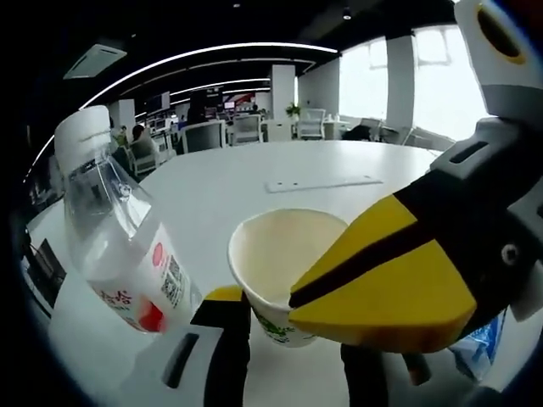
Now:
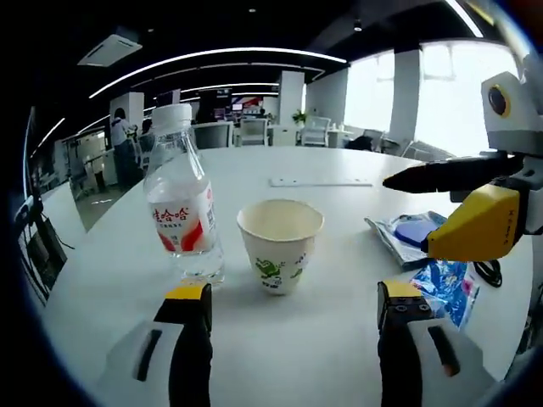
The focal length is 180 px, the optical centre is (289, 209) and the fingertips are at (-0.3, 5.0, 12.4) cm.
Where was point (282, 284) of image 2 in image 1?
[290, 342]
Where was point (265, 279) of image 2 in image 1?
[270, 332]
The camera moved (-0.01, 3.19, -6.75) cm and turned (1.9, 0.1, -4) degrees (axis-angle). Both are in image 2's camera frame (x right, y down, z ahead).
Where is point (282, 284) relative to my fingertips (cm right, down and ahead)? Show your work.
In image 1: (290, 342)
Lens distortion: too large to triangulate
Estimated depth ≈ 16.1 cm
Right of the camera ≈ -0.7 cm
Down from the camera ≈ 7.2 cm
From the fingertips = (right, down, depth) − fingertips = (-0.7, 7.2, 16.1) − (-0.3, 5.0, 12.4) = (-0.4, 2.2, 3.7) cm
Between the fingers? no
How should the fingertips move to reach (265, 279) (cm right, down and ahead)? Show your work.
In image 1: (270, 332)
Lens distortion: too large to triangulate
Estimated depth ≈ 16.0 cm
Right of the camera ≈ -2.3 cm
Down from the camera ≈ 6.6 cm
From the fingertips = (right, down, depth) − fingertips = (-2.3, 6.6, 16.0) − (-0.3, 5.0, 12.4) = (-2.0, 1.6, 3.6) cm
Between the fingers? no
